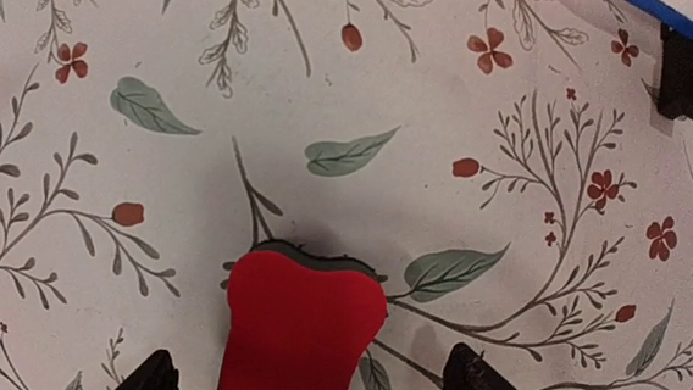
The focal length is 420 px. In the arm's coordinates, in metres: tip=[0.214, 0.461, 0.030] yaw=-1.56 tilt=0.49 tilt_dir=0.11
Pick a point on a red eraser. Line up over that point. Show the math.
Red eraser: at (306, 323)
Spot straight below the gripper: (310, 370)
Gap right in the image: about 0.000 m
Gap up in the image: about 0.013 m
Image right, in the arm's axes = (cos(yaw), sin(yaw)) = (cos(-1.56), sin(-1.56)) = (0.011, -1.000)
Image up, in the arm's axes = (-sin(yaw), cos(yaw)) = (1.000, 0.011)
Move = gap right * image right + gap up * image up = 0.000 * (0.011, -1.000) + 0.013 * (1.000, 0.011) = (0.013, 0.000) m
Goal = tip + move = (0.214, 0.461) + (0.013, 0.000) = (0.227, 0.461) m
Length of the move = sqrt(0.013^2 + 0.000^2) = 0.013 m
Lined up before moving (within 0.02 m)? 0.013 < 0.02, so yes
